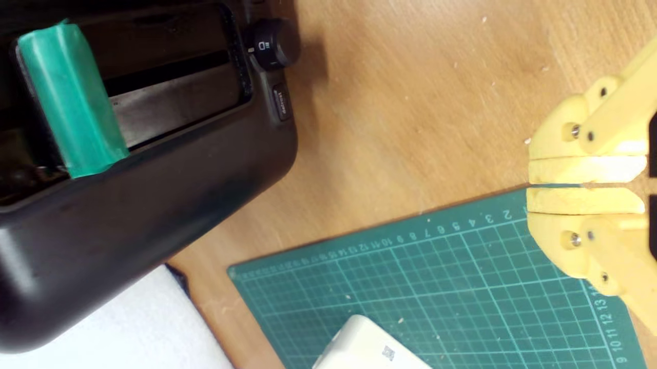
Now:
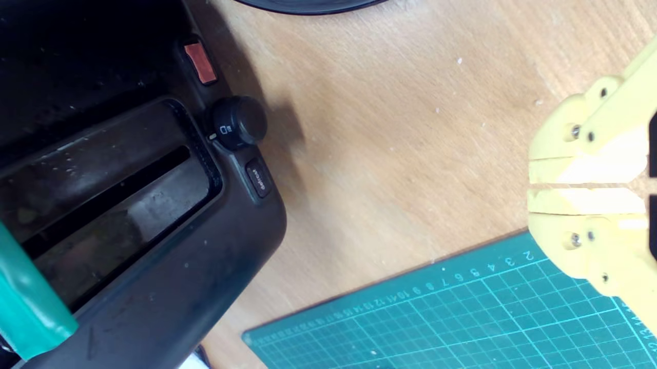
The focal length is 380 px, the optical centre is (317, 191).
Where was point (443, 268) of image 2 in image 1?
[428, 220]
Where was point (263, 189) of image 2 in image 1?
[284, 113]
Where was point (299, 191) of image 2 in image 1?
[312, 130]
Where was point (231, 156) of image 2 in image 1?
[262, 73]
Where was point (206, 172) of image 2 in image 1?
[238, 81]
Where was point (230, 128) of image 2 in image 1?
[268, 45]
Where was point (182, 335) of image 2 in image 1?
[196, 213]
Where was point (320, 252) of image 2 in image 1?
[318, 193]
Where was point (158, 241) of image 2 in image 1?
[191, 123]
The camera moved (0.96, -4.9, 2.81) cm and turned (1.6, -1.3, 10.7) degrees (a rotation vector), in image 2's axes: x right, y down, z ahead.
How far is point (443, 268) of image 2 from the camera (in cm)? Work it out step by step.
Match in image 1: (428, 220)
Lens distortion: small
Corrected for the turn = (428, 220) rotated by (-1.6, 1.3, -10.7) degrees = (442, 209)
Disparity in y = 209 - 268 = -59 px
Pixels from centre = 209 - 191 = 18 px
Depth = (focal length * move down - pixels from centre * move ahead) / disparity = (380 * (-4.9) - 18 * 2.81) / (-59) = (-1862 - 50.58) / (-59) = -1912.58 / (-59) = 32.4 cm
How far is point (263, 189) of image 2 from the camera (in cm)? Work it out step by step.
Match in image 1: (284, 113)
Lens distortion: small
Corrected for the turn = (284, 113) rotated by (-1.6, 1.3, -10.7) degrees = (280, 131)
Disparity in y = 131 - 189 = -58 px
Pixels from centre = 131 - 191 = -60 px
Depth = (focal length * move down - pixels from centre * move ahead) / disparity = (380 * (-4.9) - (-60) * 2.81) / (-58) = (-1862 - (-168.6)) / (-58) = -1693.4 / (-58) = 29.2 cm
